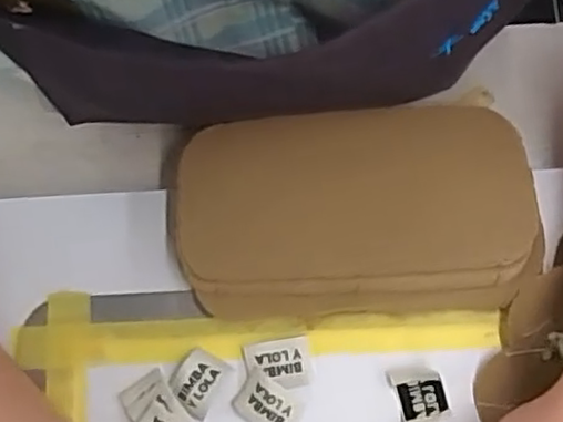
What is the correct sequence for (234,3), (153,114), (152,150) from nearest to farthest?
(234,3) → (153,114) → (152,150)

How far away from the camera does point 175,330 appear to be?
1.403 ft

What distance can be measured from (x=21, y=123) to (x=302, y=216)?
200 millimetres

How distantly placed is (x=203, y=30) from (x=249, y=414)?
20.9cm

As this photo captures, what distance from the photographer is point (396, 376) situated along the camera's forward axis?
40.6cm

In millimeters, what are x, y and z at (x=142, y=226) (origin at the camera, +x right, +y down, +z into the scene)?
(-81, 9, 443)

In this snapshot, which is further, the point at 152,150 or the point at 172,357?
the point at 152,150

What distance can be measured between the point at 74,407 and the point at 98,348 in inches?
1.35

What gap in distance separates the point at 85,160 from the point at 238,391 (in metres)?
0.18

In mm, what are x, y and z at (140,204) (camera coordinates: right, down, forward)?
(-83, -4, 446)

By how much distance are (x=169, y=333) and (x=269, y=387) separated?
0.07 meters

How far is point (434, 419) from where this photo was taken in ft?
1.30

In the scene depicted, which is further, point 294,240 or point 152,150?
point 152,150

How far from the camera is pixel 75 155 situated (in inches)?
19.07

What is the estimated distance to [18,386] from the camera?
39.8cm

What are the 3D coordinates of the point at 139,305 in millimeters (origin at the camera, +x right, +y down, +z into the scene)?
(-82, 55, 434)

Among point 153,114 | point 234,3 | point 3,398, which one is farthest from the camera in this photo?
point 153,114

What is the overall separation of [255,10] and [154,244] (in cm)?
16.5

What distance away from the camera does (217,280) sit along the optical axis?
0.41 m

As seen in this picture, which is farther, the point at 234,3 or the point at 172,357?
the point at 172,357

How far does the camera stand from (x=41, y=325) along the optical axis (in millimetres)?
434

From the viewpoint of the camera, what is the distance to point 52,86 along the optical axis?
1.199 ft

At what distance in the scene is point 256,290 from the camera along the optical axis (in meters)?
0.41
